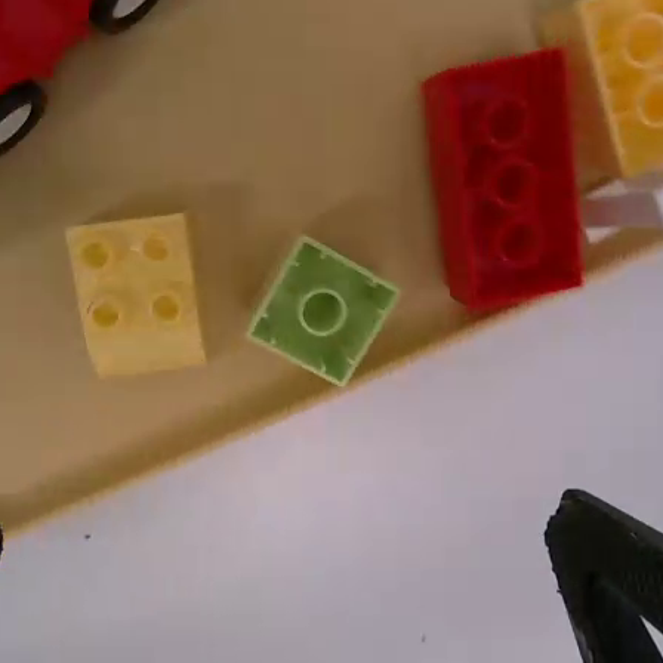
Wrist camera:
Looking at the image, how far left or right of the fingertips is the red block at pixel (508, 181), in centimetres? 6.6 centimetres right
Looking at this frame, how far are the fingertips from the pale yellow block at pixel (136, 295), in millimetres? 86 millimetres
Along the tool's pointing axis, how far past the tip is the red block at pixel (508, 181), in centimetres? 8.9 centimetres
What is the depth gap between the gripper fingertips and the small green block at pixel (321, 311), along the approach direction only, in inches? 3.1 inches
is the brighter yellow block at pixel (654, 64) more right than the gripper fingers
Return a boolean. True
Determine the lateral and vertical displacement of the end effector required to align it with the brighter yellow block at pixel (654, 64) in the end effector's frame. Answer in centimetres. 10.2 centimetres right / 6.5 centimetres up
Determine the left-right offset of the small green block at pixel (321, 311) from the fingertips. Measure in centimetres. 1.5 centimetres right
